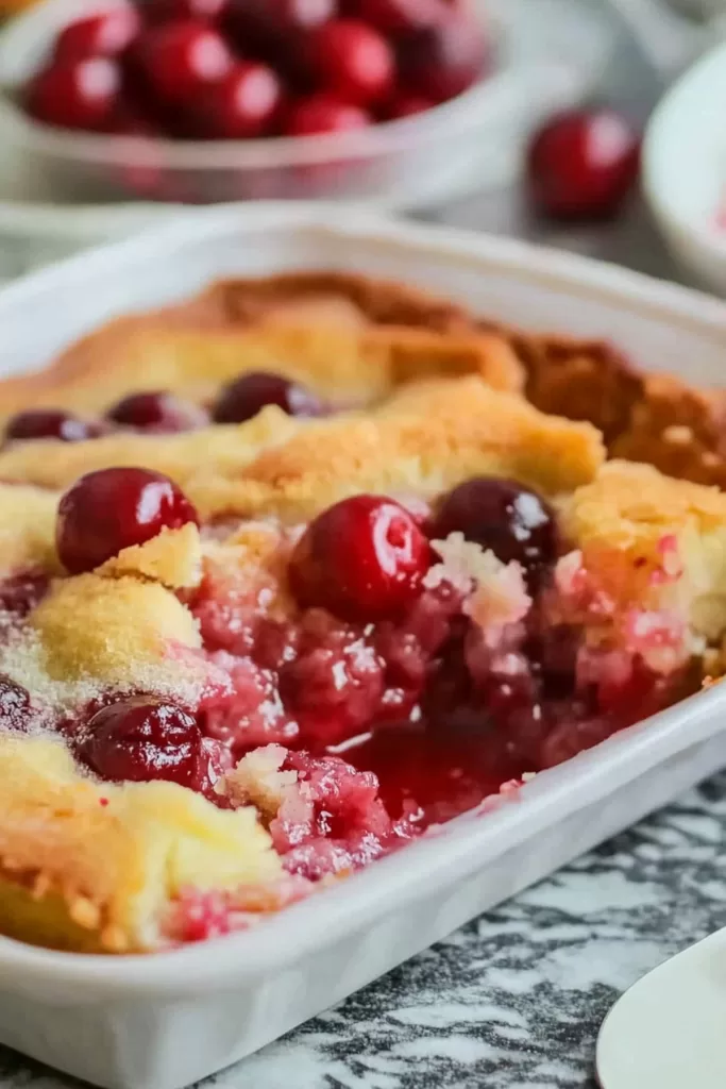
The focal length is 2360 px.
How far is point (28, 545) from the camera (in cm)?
32.4
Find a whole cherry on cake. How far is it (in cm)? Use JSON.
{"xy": [116, 514], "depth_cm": 31.5}
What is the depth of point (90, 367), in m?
0.379
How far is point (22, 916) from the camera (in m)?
0.266
